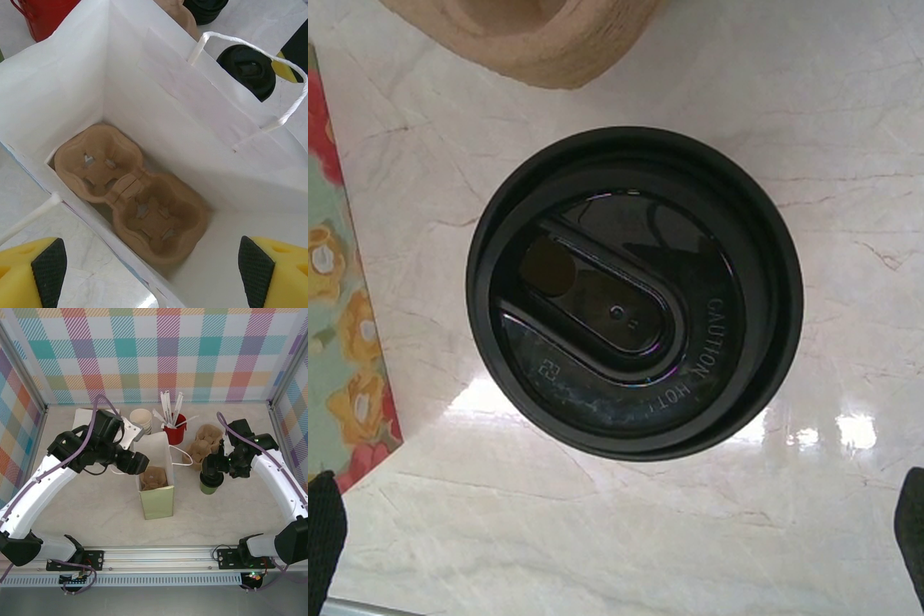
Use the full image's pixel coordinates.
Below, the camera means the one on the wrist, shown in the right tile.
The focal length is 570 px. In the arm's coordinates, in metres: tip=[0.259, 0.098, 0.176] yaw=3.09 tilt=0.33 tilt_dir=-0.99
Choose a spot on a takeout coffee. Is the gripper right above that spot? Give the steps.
Takeout coffee: pixel (634, 294)
Spot straight below the gripper: (656, 393)
Error right in the image ≈ -0.005 m
Error up in the image ≈ 0.025 m
Image right, in the arm's axes = (cos(yaw), sin(yaw)) = (cos(3.09), sin(3.09)) = (-0.999, 0.052)
Image up, in the arm's axes = (-sin(yaw), cos(yaw)) = (-0.052, -0.999)
Move = error right · image right + error up · image up = -0.005 · (-0.999, 0.052) + 0.025 · (-0.052, -0.999) = (0.004, -0.025) m
New position = tip + move = (0.259, 0.098) + (0.004, -0.025) = (0.263, 0.073) m
Length of the move = √(0.004² + (-0.025)²) = 0.025 m
Lined up (within 0.02 m)? 0.025 ≥ 0.02, so no
